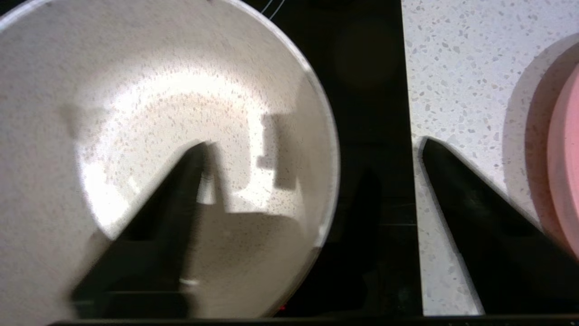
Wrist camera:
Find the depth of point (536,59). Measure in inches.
About 7.3 in
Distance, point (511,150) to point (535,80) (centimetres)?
About 5.2 cm
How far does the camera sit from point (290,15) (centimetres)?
About 17.2 cm
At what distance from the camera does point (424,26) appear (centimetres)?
About 18.3 cm
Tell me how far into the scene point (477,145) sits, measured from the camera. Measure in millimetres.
About 169 mm
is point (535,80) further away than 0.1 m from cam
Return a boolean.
True
